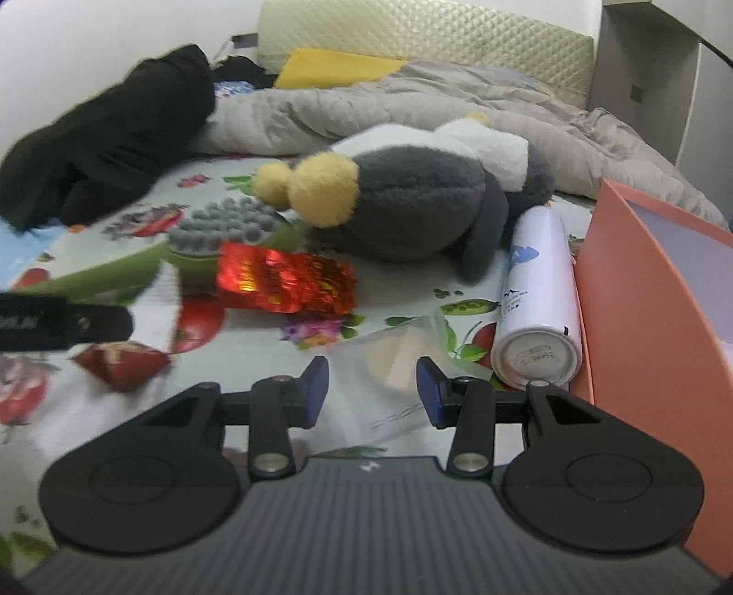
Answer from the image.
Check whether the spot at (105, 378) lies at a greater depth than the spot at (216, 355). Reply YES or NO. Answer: NO
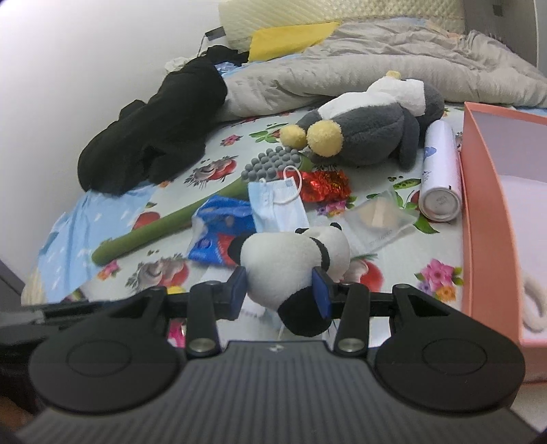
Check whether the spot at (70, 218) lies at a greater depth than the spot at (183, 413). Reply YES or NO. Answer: YES
